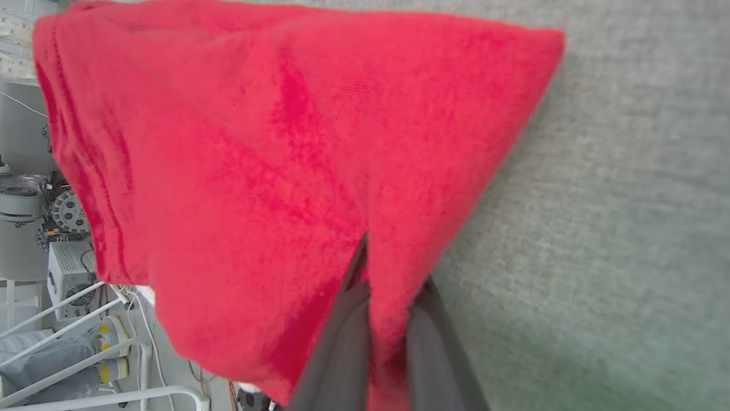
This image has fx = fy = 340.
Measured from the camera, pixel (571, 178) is 71 millimetres away.
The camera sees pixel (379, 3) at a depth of 97 millimetres.
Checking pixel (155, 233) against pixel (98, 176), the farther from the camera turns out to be pixel (98, 176).
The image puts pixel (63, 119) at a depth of 167 millimetres.
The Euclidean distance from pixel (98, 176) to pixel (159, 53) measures 89 millimetres.
